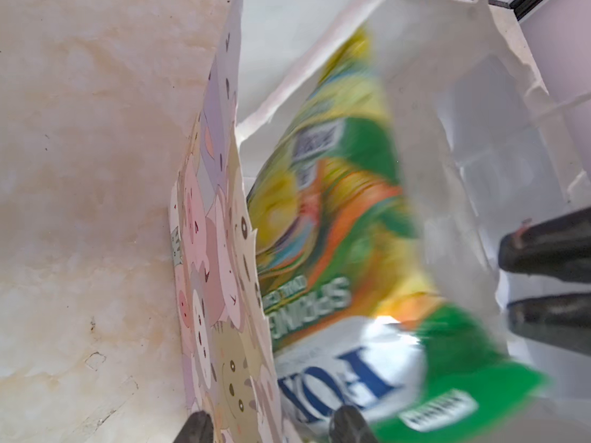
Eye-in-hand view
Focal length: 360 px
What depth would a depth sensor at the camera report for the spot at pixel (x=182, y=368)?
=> Its depth is about 30.8 cm.
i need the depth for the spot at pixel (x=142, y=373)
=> Roughly 29.7 cm from the viewpoint.
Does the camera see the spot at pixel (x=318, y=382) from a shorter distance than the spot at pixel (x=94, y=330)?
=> Yes.
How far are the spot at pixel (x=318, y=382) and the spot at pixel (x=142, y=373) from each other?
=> My estimate is 23.2 cm.
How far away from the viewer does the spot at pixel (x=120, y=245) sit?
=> It's roughly 32.0 cm from the lens.
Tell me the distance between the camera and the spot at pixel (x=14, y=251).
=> 28.2 cm from the camera.
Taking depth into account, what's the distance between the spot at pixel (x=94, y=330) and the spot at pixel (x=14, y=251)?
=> roughly 9.1 cm
